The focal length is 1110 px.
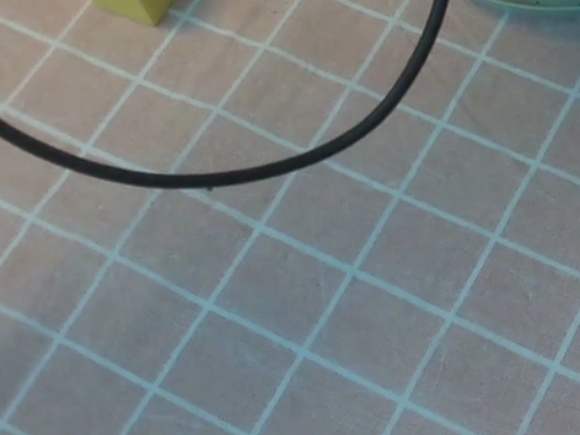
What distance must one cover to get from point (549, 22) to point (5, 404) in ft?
0.953

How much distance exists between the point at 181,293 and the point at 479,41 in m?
0.178

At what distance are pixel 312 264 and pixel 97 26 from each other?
6.90 inches

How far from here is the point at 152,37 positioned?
22.11 inches

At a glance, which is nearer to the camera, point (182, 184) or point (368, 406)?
point (368, 406)

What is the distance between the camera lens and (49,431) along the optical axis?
48.7cm

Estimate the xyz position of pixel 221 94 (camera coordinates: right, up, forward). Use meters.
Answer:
(-0.032, 0.058, 0.538)

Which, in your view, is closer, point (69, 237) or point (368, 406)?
point (368, 406)

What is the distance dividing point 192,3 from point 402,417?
238 mm

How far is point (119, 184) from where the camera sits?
529 mm

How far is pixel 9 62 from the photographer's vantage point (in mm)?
575

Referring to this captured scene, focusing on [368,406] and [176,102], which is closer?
[368,406]

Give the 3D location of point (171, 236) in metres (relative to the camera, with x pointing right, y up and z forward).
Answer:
(-0.051, -0.008, 0.511)

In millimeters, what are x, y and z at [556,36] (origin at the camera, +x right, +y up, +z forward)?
(123, 85, 509)

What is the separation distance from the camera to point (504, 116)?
0.497m

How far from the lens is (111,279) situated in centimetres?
50.9

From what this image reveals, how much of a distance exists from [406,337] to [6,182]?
0.203 metres

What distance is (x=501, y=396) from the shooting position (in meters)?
0.444

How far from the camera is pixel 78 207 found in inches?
20.83

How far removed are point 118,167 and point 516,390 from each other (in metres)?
0.208

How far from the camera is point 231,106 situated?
53.3 centimetres
